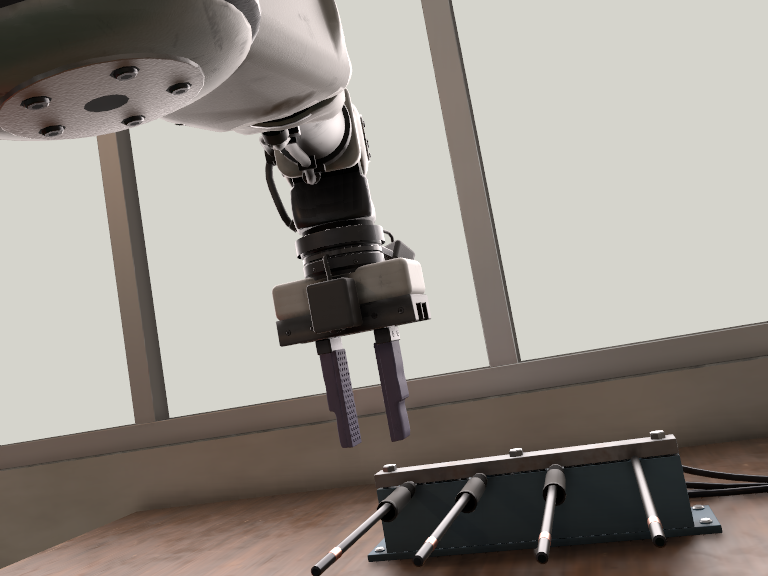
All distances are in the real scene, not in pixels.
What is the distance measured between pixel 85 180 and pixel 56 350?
30.7 centimetres

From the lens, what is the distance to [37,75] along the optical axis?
15.0 centimetres

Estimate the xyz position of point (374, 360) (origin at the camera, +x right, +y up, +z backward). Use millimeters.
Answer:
(-14, -110, -1021)

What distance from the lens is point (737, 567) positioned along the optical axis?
42.9 cm

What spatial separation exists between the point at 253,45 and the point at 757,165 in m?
0.858

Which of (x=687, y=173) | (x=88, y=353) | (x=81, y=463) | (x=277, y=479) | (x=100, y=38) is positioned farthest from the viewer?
(x=88, y=353)

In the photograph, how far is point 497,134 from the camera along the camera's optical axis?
0.981 m

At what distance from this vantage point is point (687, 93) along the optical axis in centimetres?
90.7

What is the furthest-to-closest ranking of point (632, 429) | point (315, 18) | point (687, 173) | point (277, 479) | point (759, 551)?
point (277, 479) → point (687, 173) → point (632, 429) → point (759, 551) → point (315, 18)

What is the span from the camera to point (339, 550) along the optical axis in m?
0.405

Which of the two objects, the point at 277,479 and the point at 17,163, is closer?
the point at 277,479

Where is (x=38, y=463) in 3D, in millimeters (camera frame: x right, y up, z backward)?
(-589, -299, -1147)

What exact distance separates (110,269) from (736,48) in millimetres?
1023

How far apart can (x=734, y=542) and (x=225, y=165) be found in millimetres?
901

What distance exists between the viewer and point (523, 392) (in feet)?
2.971

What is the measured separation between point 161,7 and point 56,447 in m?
1.159

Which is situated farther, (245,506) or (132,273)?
(132,273)

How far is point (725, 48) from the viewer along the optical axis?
89.5cm

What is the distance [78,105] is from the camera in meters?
0.171

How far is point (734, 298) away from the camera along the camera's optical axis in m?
0.879

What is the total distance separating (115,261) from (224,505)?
44.6 cm

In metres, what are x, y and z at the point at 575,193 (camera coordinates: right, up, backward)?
(0.269, 0.133, -0.944)

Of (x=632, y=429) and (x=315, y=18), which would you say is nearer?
(x=315, y=18)
